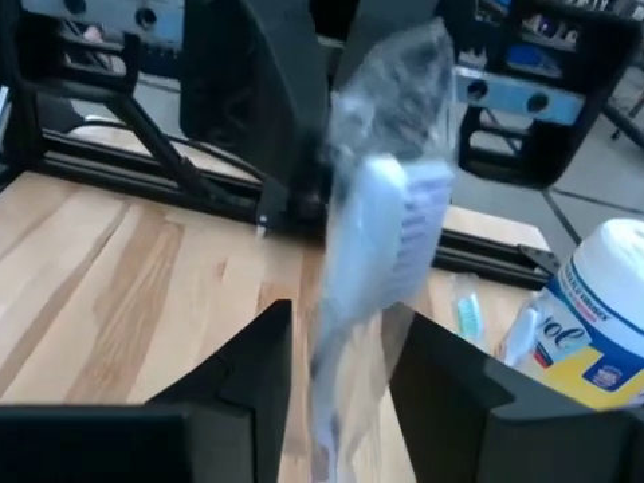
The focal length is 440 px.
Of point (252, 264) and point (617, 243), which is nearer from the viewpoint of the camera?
point (617, 243)

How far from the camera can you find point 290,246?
555 mm

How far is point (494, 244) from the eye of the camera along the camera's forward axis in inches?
26.05

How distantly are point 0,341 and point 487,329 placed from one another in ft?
1.670

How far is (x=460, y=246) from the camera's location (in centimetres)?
64.3

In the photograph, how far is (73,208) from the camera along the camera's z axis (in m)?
0.497

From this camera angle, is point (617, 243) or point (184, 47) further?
point (617, 243)

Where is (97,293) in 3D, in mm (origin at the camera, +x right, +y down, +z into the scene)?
(-223, 51, 417)

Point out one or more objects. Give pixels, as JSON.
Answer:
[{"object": "plastic-wrapped white toothbrush", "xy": [384, 228]}]

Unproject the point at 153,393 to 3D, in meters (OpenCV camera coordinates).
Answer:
(-0.142, 0.129, 0.358)

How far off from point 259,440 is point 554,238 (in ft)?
9.698

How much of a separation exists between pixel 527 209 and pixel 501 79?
2.995 meters

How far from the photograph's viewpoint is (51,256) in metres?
0.434

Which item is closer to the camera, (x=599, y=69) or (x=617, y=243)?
(x=599, y=69)

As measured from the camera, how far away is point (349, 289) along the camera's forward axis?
7.1cm

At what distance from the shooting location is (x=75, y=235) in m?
0.466

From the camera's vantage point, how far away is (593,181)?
351.7cm

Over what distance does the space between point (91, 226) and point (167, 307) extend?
149 millimetres
